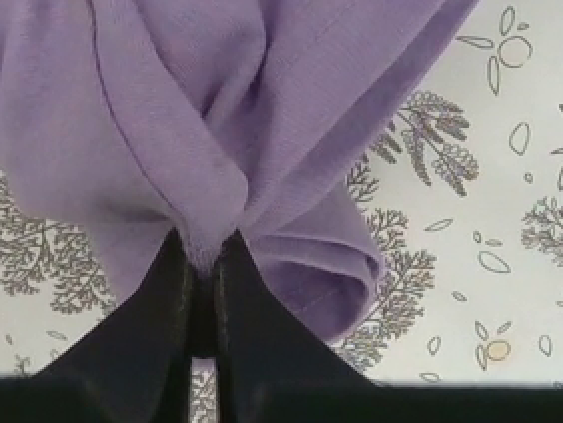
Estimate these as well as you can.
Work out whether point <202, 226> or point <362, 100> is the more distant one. point <362, 100>
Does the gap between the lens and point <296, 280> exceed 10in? nope
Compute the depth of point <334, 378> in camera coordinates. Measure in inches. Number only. 3.2
